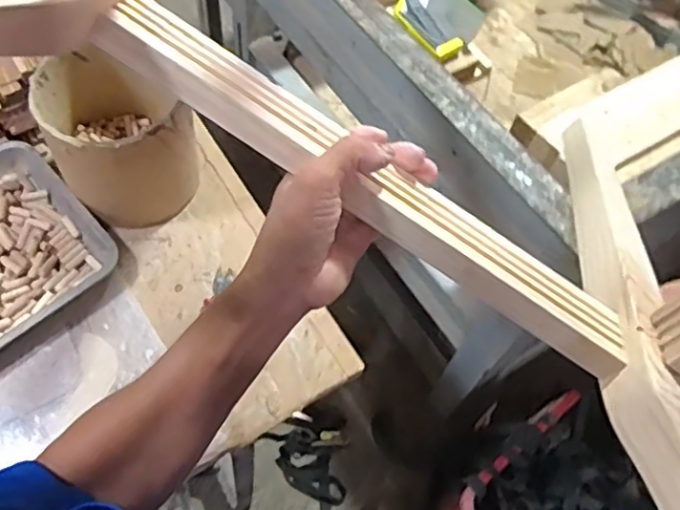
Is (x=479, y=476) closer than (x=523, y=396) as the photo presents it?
Yes

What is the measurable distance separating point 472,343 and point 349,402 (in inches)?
16.29

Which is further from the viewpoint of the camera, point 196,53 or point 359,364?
point 359,364

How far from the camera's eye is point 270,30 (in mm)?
1546

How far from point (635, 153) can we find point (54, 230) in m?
0.862

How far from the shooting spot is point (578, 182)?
0.700m

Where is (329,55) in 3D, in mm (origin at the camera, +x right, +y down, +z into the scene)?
(-23, -387, 1202)

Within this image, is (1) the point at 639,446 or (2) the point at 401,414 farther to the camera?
(2) the point at 401,414

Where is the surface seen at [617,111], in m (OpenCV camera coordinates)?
(0.422, -0.222, 1.010)

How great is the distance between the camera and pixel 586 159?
2.326ft

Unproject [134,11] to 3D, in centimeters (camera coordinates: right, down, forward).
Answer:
(-14.1, -16.7, 40.9)

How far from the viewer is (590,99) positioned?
1.018 meters

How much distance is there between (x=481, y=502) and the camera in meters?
1.158

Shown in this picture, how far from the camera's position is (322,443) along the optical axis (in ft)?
4.916

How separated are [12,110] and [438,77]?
0.664 metres

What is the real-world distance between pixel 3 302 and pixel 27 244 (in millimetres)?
90

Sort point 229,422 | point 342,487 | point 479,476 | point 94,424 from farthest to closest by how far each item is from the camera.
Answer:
1. point 342,487
2. point 479,476
3. point 229,422
4. point 94,424

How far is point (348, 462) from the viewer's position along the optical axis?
4.963ft

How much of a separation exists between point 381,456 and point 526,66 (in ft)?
3.489

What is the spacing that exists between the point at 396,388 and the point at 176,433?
120.4cm

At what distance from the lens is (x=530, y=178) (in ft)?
3.078

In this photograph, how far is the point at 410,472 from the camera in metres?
1.518

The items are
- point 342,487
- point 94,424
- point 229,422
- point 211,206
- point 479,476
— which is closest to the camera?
point 94,424
